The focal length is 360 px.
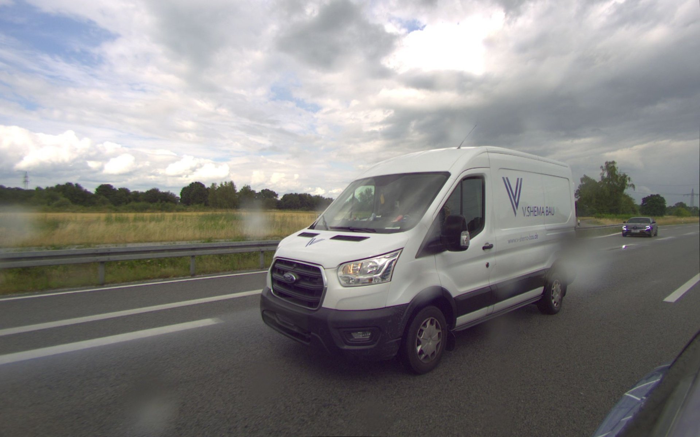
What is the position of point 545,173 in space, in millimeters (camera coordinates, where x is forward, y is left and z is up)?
(5367, -2964, 585)

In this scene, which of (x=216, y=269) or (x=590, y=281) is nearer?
(x=590, y=281)

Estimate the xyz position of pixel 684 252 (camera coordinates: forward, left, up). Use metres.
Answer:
(14.56, -13.64, -1.47)

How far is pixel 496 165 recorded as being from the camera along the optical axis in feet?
14.5

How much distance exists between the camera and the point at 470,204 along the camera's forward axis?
463 cm

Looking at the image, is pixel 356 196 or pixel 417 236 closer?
pixel 417 236

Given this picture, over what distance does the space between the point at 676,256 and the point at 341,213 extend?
48.5 feet

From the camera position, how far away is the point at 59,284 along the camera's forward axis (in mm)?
8107

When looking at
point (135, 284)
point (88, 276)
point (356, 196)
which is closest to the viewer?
point (356, 196)

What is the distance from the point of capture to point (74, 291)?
280 inches

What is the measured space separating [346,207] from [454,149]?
5.37ft

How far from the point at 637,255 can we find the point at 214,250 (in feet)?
48.7

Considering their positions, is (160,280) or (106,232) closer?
(160,280)

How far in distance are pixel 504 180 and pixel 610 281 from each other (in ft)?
18.8

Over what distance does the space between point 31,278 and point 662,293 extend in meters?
14.3

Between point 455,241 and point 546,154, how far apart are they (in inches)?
114

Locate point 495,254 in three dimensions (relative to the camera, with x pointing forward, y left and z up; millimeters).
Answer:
(4296, -1785, -456)

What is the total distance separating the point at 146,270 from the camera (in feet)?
30.2

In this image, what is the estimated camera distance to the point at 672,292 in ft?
23.1

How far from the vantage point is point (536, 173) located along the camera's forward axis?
5160 mm

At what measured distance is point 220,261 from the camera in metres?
10.5

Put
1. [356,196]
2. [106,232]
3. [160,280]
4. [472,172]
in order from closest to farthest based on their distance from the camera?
[472,172] → [356,196] → [160,280] → [106,232]

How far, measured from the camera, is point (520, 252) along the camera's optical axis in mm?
4711
